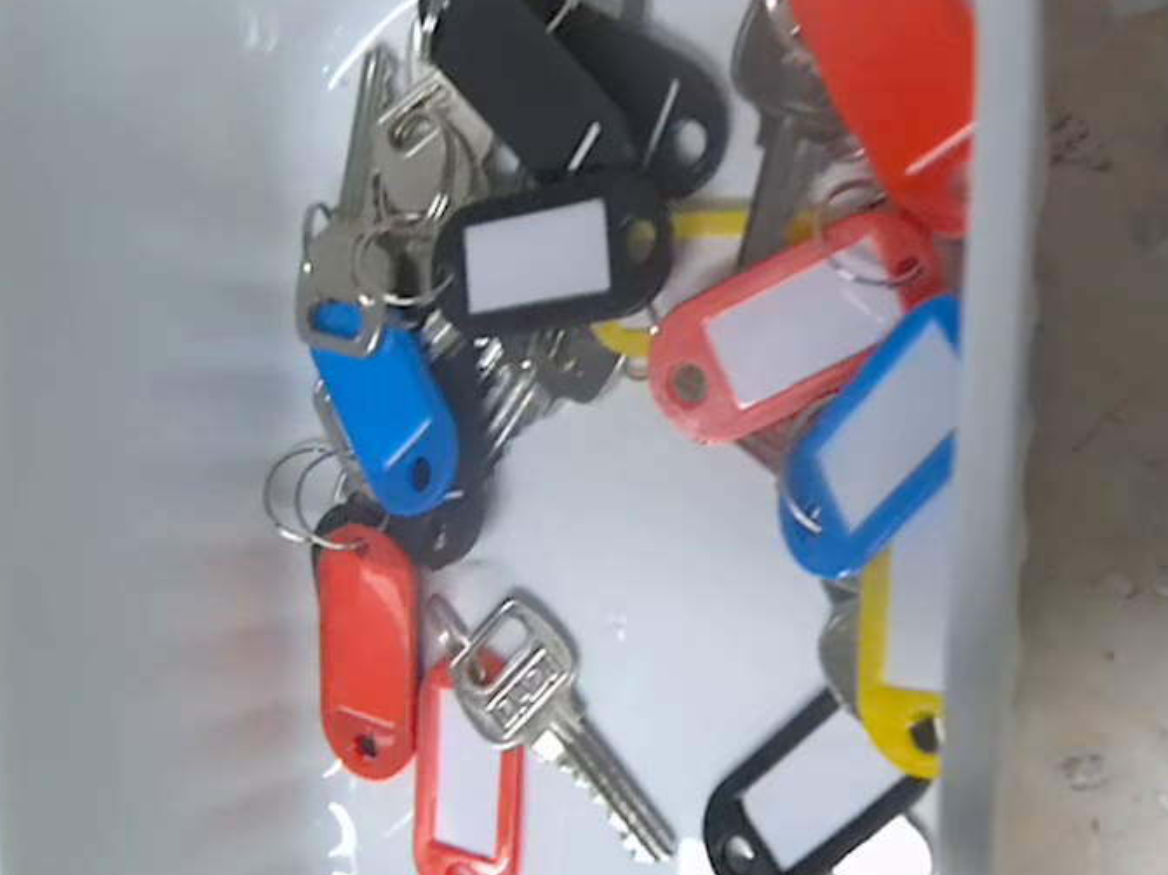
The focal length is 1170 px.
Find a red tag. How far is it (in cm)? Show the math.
Pixel: (362, 578)
Endpoints: (364, 527), (373, 780)
Apparent size = √((373 - 364)² + (780 - 527)²) = 253 px
True size ≈ 4.8 cm
Distance = focal length · true size / apparent size = 1170 · 4.8 / 253 = 22.2 cm
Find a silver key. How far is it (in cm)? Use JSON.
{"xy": [526, 708], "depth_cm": 21.3}
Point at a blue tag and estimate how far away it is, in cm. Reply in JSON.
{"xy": [387, 388], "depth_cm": 21.1}
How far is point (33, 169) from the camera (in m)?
0.176
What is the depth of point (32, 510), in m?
0.183
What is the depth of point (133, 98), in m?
0.183
